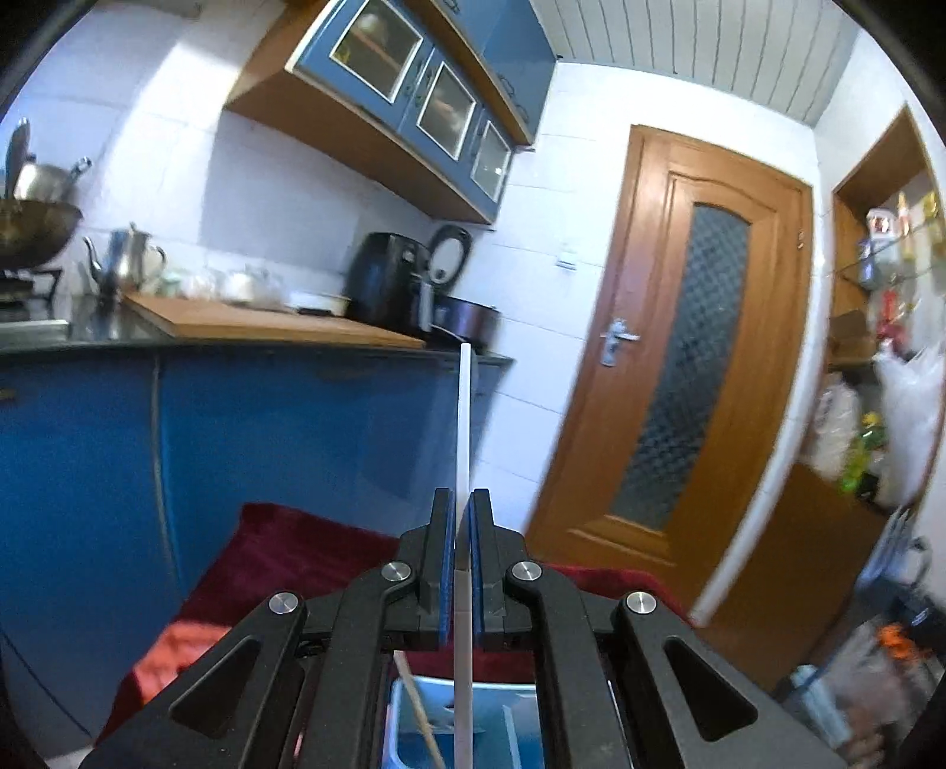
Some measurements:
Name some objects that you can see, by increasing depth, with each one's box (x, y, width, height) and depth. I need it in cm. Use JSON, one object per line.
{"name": "wooden cutting board", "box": [124, 294, 300, 54], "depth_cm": 35.9}
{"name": "blue wall cabinet", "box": [400, 50, 81, 133], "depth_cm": 86.2}
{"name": "black air fryer", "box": [344, 232, 85, 100], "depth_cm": 97.1}
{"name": "blue wall cabinet", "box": [461, 109, 52, 109], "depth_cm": 117.6}
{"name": "wooden door", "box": [527, 127, 284, 480], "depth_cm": 118.7}
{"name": "dark cooking pot", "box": [412, 293, 89, 60], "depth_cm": 126.1}

